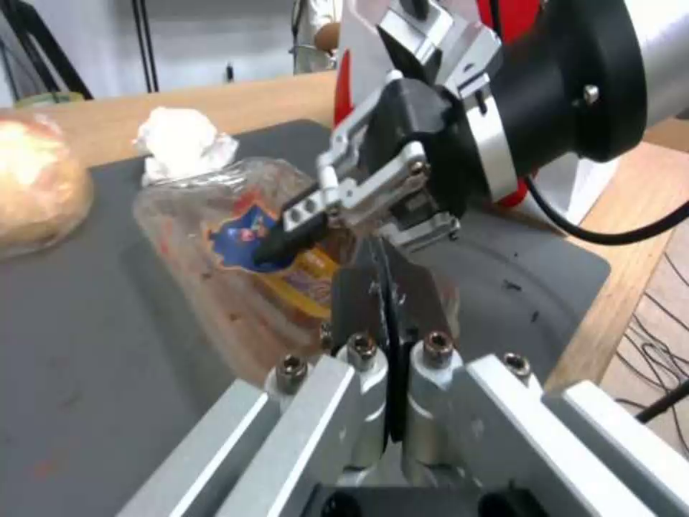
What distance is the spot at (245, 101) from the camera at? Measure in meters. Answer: 0.559 meters
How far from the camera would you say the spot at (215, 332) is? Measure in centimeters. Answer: 19.1 centimeters
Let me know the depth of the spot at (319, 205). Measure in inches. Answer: 7.4 inches
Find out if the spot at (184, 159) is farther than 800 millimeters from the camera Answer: No
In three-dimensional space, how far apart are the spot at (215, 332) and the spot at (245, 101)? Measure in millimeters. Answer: 438 millimeters
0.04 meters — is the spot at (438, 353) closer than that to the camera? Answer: No
